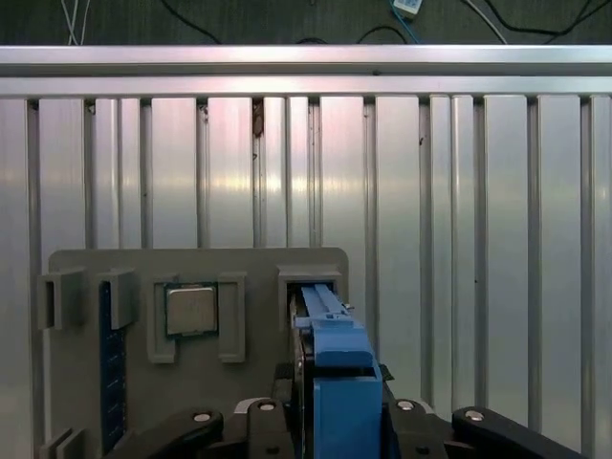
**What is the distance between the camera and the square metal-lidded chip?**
Maybe 253mm.

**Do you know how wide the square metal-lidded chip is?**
About 32mm, judging by the image.

